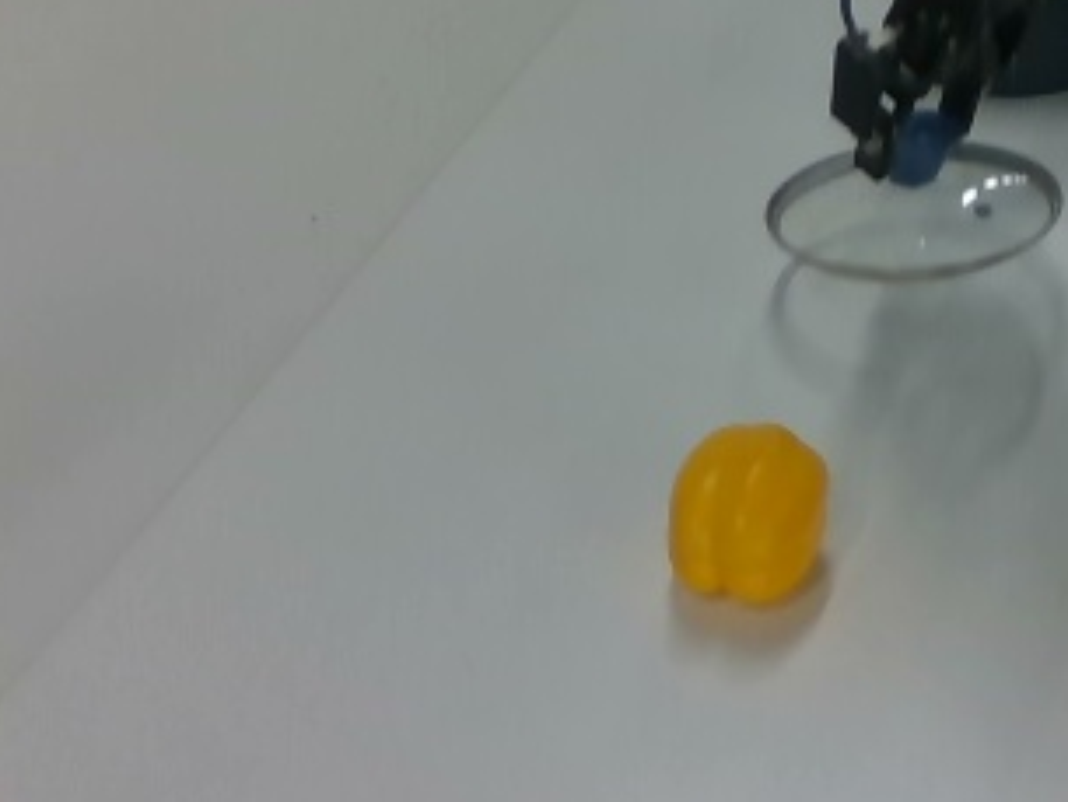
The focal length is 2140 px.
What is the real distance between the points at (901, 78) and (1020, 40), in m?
0.088
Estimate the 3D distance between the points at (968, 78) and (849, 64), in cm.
11.1
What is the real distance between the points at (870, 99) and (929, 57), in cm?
4.0
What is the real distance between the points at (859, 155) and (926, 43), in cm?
8.5
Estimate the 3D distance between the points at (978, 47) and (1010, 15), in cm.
3.9
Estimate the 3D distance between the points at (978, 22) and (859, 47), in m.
0.074
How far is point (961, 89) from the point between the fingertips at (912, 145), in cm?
4.1
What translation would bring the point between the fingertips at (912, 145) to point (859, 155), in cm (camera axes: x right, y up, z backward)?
-3.2, -0.8, 2.8
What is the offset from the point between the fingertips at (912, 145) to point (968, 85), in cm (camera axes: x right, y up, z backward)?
3.0, 3.2, 1.3
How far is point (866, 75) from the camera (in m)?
1.097
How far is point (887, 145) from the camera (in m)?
1.161
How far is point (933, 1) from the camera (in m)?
1.085
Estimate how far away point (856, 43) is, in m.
1.098
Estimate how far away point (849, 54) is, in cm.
110.2
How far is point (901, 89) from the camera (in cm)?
113.4
